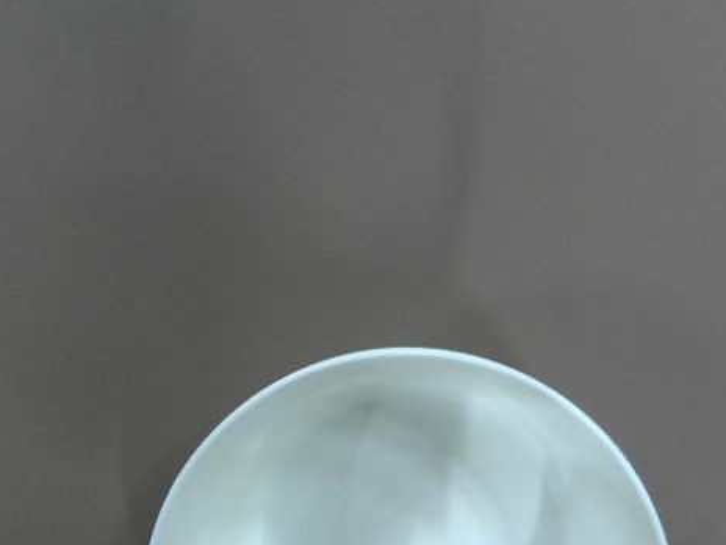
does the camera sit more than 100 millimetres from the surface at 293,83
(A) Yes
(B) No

A

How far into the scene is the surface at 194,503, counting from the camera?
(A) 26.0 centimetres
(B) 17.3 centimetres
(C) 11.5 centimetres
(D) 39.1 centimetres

B

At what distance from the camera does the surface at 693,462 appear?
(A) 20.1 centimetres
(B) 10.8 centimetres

A

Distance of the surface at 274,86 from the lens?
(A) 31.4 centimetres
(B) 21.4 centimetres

B

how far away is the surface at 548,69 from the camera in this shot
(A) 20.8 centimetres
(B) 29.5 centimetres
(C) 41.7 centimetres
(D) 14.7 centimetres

A

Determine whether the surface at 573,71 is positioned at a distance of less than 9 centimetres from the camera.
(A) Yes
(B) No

B

